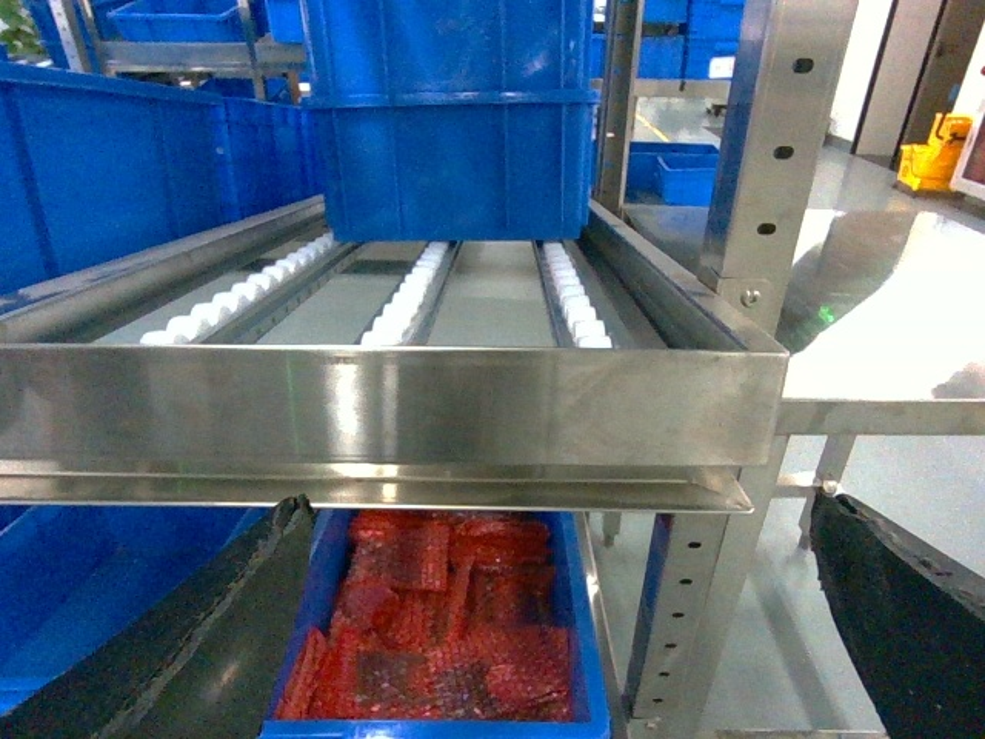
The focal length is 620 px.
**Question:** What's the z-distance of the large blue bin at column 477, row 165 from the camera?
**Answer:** 737 millimetres.

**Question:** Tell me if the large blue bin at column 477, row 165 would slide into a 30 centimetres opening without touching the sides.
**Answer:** Yes.

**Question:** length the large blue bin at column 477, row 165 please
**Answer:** 315 millimetres.

